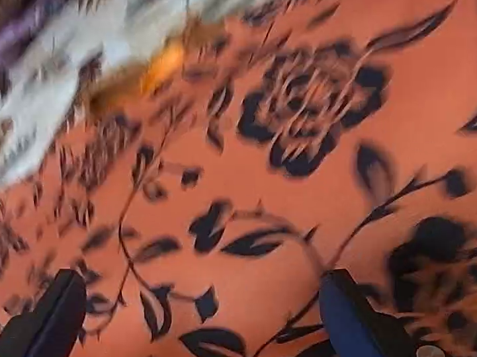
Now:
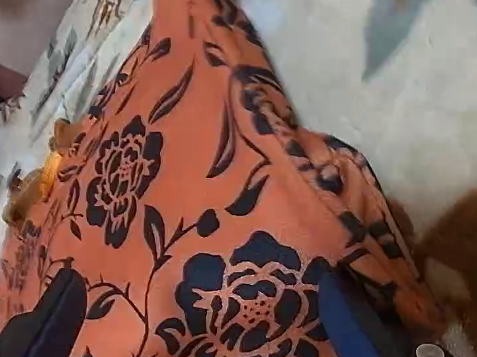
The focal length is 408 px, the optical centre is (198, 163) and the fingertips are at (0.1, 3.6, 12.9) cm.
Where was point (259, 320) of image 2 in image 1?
out of view
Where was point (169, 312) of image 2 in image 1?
[371, 275]
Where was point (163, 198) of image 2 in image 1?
[392, 138]
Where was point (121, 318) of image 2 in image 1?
[286, 266]
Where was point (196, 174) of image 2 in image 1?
[444, 124]
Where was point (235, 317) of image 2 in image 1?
[462, 301]
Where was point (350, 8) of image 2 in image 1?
out of view
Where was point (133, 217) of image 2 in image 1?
[331, 149]
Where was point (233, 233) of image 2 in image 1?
out of view
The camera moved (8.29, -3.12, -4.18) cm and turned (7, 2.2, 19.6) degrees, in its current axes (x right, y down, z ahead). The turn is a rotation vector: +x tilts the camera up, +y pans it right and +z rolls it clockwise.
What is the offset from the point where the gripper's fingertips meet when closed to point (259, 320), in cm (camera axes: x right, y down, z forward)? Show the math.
Match in image 1: out of view, so can't triangulate
Estimated depth: about 12.9 cm
Right of the camera: about 2.1 cm
Down from the camera: about 5.3 cm
Offset = (right, down, depth) - fingertips = (2.1, 5.3, 12.9) - (0.1, 3.6, 12.9) = (2.0, 1.7, 0.0) cm
Would closing now pinch that exact spot? maybe
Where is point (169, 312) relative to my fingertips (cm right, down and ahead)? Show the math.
Match in image 1: (371, 275)
Lens distortion: too large to triangulate
Estimated depth: about 16.1 cm
Right of the camera: about -1.2 cm
Down from the camera: about 6.2 cm
Offset = (right, down, depth) - fingertips = (-1.2, 6.2, 16.1) - (0.1, 3.6, 12.9) = (-1.3, 2.6, 3.2) cm
Would closing now pinch that exact spot? no
